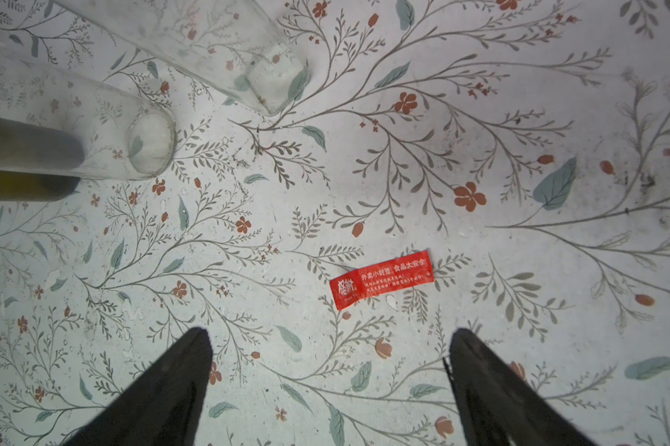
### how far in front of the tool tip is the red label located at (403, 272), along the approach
Roughly 3.9in.

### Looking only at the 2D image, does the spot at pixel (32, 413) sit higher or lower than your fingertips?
Lower.

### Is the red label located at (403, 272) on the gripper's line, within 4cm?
No

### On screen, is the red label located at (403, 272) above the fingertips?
Yes.

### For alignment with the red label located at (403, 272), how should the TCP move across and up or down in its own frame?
2.1in to the right, 2.4in down.

